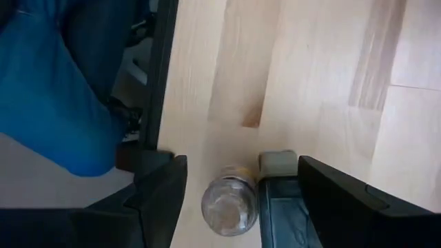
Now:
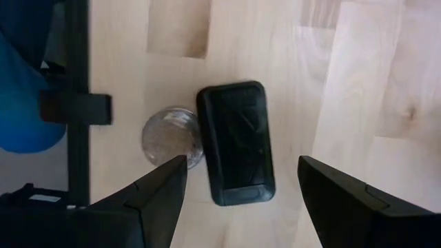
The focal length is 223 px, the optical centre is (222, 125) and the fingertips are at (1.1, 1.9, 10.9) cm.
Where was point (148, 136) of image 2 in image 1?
[209, 200]
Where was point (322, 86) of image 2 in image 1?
[369, 161]
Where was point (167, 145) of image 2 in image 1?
[224, 214]
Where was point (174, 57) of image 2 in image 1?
[231, 125]
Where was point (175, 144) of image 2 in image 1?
[231, 213]
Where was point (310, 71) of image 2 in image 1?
[357, 146]
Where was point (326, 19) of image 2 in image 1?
[373, 101]
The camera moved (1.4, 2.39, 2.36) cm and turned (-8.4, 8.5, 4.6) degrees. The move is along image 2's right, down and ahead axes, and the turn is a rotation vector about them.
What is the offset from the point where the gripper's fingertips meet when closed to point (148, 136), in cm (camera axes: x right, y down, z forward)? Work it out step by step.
Match in image 1: (209, 200)
Lens distortion: small
Without the rotation = (209, 200) rotated by (8.4, -8.5, -4.6) degrees = (181, 168)
Shift in x = 181 - 148 = 33 px
Pixels from centre = 181 - 222 = -41 px
Depth = (focal length · move right - pixels from centre · move ahead) / shift = (223 · 1.4 - (-41) · 2.36) / 33 = (312.2 - (-96.76)) / 33 = 408.96 / 33 = 12.4 cm
Right of the camera = (x - centre x) · depth / focal length = (148 - 222) · 12.4 / 223 = -4.1 cm
Down from the camera = (y - centre y) · depth / focal length = (136 - 125) · 12.4 / 223 = 0.6 cm
From the fingertips = (right, down, depth) - fingertips = (-4.1, 0.6, 12.4) - (1.1, 1.9, 10.9) = (-5.2, -1.3, 1.5) cm
Between the fingers? no
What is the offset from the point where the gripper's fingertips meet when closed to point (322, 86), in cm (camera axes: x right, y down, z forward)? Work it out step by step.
Match in image 1: (369, 161)
Lens distortion: small
Without the rotation = (369, 161) rotated by (8.4, -8.5, -4.6) degrees = (325, 117)
Shift in y = 117 - 86 = 31 px
Pixels from centre = 117 - 125 = -8 px
Depth = (focal length · move down - pixels from centre · move ahead) / shift = (223 · 2.39 - (-8) · 2.36) / 31 = (532.97 - (-18.88)) / 31 = 551.85 / 31 = 17.8 cm
Right of the camera = (x - centre x) · depth / focal length = (322 - 222) · 17.8 / 223 = 8.0 cm
Down from the camera = (y - centre y) · depth / focal length = (86 - 125) · 17.8 / 223 = -3.1 cm
From the fingertips = (right, down, depth) - fingertips = (8.0, -3.1, 17.8) - (1.1, 1.9, 10.9) = (6.9, -5.0, 6.9) cm
Between the fingers? no
